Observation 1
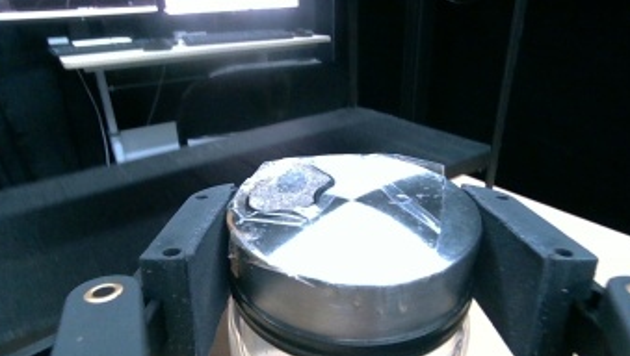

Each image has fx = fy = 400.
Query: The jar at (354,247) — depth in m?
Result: Approx. 0.08 m
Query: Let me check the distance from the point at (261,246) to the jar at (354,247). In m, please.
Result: Approx. 0.02 m
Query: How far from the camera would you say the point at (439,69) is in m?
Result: Approx. 1.55 m
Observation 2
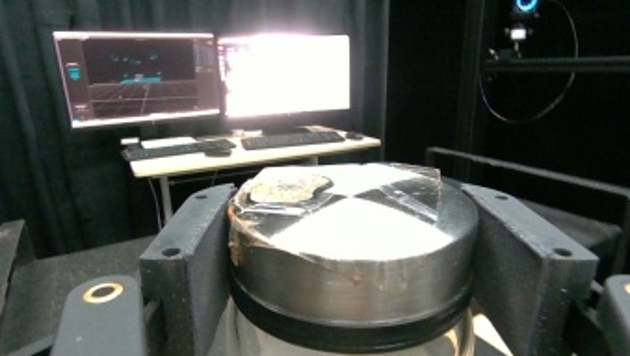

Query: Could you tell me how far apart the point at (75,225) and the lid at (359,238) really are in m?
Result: Approx. 2.53 m
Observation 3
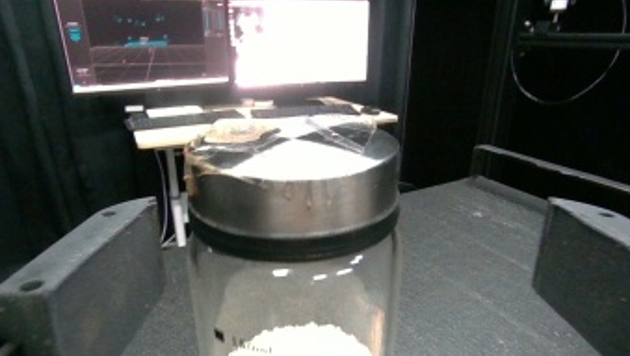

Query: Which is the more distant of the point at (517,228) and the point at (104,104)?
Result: The point at (104,104)
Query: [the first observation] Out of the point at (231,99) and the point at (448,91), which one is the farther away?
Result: The point at (448,91)
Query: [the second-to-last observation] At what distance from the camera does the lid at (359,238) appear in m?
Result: Approx. 0.08 m
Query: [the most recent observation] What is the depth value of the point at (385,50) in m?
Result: Approx. 2.59 m
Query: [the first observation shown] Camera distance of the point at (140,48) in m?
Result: Approx. 1.74 m
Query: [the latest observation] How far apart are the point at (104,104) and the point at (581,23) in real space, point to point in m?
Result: Approx. 2.09 m
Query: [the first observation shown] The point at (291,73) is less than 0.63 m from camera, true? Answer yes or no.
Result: No
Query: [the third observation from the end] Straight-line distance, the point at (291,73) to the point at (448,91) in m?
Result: Approx. 0.64 m
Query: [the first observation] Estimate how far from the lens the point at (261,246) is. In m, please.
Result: Approx. 0.08 m
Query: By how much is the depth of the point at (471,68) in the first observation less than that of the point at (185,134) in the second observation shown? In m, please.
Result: 0.82 m
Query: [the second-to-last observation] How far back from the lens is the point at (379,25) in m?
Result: Approx. 2.67 m
